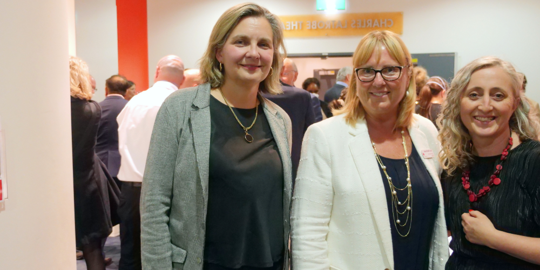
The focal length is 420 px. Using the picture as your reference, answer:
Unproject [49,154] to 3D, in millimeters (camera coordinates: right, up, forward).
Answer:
(-926, -83, 1753)

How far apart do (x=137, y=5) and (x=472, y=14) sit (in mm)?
5668

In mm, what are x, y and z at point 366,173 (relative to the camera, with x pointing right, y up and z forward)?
(371, -148, 1595)

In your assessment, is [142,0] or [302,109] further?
[142,0]

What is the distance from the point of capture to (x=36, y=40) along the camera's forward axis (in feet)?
5.11

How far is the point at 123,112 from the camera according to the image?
3.38 metres

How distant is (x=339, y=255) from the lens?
1.60 m

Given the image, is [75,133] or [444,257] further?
[75,133]

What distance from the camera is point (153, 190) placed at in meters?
1.51

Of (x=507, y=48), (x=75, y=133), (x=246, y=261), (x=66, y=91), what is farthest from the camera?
(x=507, y=48)

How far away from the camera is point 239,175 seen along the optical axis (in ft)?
5.07

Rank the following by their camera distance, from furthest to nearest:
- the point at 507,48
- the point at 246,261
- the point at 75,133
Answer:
the point at 507,48
the point at 75,133
the point at 246,261

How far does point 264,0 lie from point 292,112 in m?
4.71

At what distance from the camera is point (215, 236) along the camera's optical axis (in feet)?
5.15

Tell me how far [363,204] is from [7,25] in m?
1.33

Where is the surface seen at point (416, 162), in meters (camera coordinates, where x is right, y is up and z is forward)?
(0.61, -0.12, 1.73)

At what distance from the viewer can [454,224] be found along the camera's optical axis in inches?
64.9

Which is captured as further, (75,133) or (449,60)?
(449,60)

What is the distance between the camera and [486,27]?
6.97 m

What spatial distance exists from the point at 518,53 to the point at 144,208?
24.1ft

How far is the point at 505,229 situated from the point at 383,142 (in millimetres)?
547

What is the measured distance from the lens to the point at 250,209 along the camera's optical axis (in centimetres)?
157

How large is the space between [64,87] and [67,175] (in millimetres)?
443
